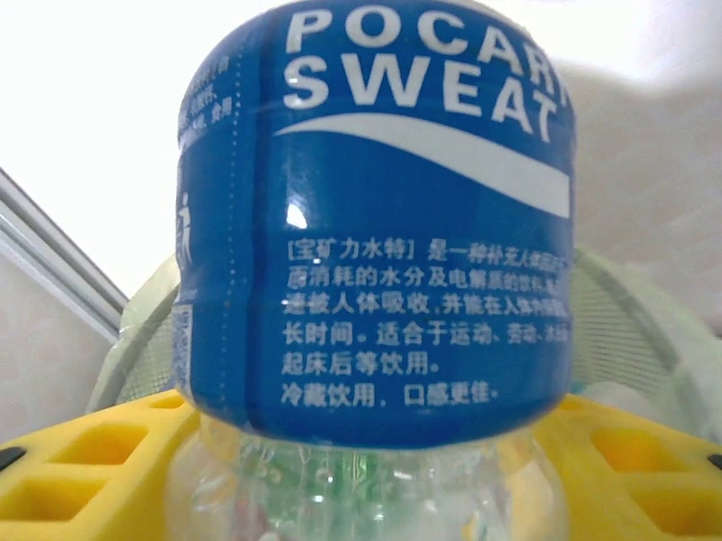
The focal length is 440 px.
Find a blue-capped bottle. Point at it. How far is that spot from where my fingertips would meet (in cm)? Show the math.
Where the fingertips would meet: pixel (363, 406), depth ~ 9.5 cm
Blue-capped bottle: pixel (372, 320), depth ~ 5.7 cm
Ahead = object depth - fingertip depth = 5.7 - 9.5 = -3.8 cm
Right of the fingertips ~ 0.1 cm
Down from the fingertips ~ -2.3 cm
Straight-line distance = sqrt(ahead**2 + right**2 + down**2) = sqrt((-3.8)**2 + 0.1**2 + (-2.3)**2) = 4.4 cm
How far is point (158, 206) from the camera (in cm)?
39.7
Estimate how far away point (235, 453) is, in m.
0.064
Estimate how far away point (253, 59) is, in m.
0.063
